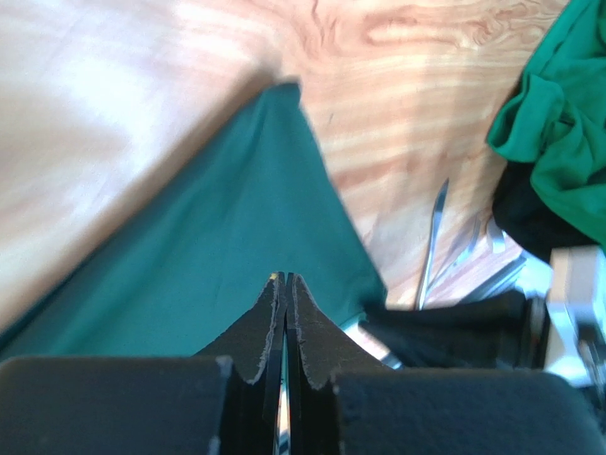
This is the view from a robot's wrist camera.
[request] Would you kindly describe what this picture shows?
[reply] A dark gripper is positioned over a green cloth on a light wood-grain surface, with slim metallic utensils, more green fabric and a black and white device off to the right.
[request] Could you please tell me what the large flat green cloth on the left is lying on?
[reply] A light wood-grain surface
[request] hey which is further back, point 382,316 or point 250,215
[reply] point 382,316
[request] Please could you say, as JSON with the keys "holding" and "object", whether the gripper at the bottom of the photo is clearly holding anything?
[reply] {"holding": false, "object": null}
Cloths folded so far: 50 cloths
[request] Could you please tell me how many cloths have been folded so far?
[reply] So far, 50 cloths have been folded.
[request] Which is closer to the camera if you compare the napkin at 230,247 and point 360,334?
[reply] napkin at 230,247
